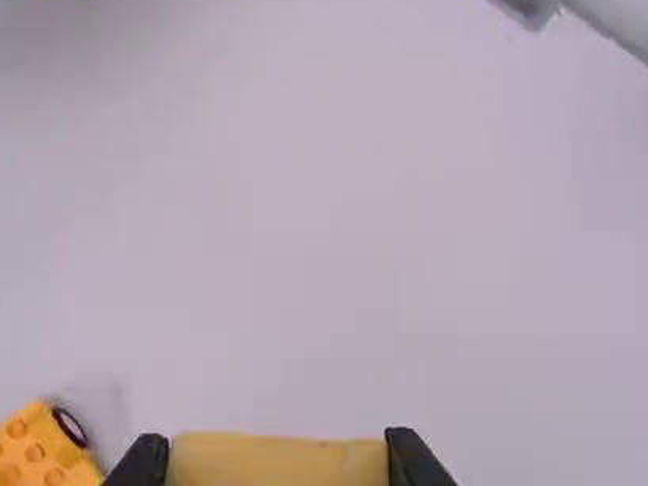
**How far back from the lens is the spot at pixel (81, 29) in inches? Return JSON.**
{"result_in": 15.5}

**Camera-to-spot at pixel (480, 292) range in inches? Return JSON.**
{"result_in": 14.9}

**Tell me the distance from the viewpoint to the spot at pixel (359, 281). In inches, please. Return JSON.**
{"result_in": 14.6}

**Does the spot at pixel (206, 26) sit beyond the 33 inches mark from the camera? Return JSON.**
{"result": false}

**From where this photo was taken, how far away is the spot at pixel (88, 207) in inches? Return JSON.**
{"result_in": 14.3}

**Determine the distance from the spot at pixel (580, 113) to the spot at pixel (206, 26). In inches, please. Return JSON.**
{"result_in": 9.9}

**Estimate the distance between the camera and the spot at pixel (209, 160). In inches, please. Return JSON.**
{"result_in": 15.0}

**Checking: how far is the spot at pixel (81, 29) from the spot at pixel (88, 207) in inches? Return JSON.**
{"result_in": 4.8}

